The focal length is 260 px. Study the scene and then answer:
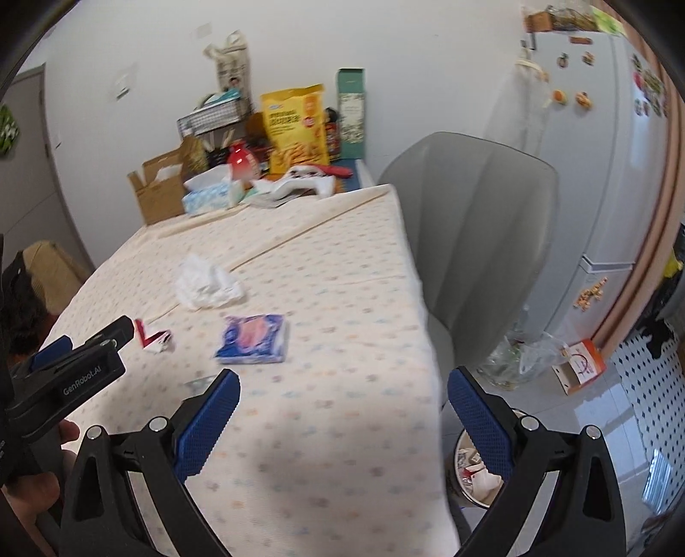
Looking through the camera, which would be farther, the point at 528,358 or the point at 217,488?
the point at 528,358

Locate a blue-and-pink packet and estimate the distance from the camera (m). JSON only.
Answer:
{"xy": [254, 338], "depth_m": 0.246}

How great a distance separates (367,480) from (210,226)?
0.54m

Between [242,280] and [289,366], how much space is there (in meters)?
0.17

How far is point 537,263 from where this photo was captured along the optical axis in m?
0.34

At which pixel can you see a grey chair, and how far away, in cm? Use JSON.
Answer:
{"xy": [475, 239], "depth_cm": 51.7}

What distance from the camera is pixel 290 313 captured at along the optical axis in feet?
0.99

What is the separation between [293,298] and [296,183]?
356mm

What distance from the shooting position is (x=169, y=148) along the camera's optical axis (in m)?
0.84

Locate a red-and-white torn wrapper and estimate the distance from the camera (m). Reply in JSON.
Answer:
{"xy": [152, 336], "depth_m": 0.268}

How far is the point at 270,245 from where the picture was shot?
1.343 feet

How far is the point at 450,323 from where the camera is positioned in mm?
629

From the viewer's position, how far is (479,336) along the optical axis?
1.578ft

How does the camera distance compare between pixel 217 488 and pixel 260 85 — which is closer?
pixel 217 488

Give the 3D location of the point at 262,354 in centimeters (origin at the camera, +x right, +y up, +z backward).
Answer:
(-7.6, -5.7, -23.8)

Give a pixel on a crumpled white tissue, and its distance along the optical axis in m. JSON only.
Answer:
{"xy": [207, 284], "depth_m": 0.291}

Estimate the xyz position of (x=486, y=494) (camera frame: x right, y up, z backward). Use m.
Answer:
(0.393, -0.546, -0.479)

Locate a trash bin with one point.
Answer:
[473, 471]

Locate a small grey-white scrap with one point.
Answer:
(201,383)

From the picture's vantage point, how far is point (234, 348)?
24.1cm

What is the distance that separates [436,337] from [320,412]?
48.7 cm

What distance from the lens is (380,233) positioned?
1.427ft

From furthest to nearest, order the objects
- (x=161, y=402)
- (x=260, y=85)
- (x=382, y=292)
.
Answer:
(x=260, y=85) > (x=382, y=292) > (x=161, y=402)
